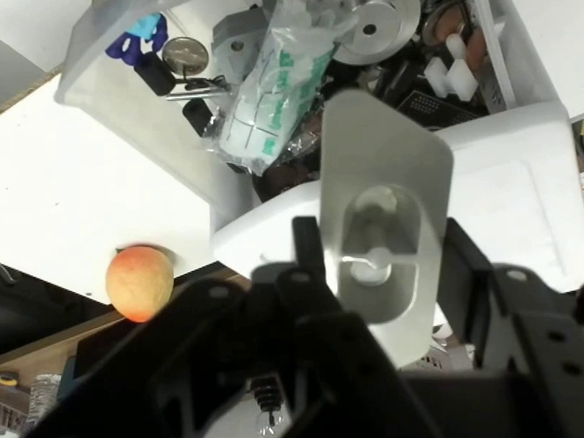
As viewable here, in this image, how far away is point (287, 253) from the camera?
29.1 cm

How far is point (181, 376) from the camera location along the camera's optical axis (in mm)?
95

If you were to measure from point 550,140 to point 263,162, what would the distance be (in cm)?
12.5

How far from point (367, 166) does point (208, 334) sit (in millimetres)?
76

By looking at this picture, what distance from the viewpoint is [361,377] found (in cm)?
8.5

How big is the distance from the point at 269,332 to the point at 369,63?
6.55 inches

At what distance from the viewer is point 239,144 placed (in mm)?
248

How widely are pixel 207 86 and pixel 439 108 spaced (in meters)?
0.111

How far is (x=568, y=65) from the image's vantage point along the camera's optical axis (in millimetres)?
427

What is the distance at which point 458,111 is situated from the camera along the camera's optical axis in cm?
25.8

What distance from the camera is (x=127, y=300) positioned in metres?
0.566

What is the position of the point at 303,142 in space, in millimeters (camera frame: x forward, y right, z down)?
(287, 6, -41)

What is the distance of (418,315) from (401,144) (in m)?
0.053

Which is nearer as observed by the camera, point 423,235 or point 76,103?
point 423,235

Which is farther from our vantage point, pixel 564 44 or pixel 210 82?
pixel 564 44

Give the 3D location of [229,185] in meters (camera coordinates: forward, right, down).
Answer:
(0.289, -0.034, -0.018)

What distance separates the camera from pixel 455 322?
0.149 meters

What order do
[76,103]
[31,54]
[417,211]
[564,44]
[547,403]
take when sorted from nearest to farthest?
[547,403] < [417,211] < [76,103] < [564,44] < [31,54]

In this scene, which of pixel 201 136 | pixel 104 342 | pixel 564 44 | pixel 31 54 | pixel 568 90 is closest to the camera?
pixel 201 136

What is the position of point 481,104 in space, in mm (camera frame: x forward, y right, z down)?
(258, 90, -54)

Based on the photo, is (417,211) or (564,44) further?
(564,44)

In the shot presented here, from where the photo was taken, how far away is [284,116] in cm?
22.7

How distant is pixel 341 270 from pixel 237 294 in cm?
5.5
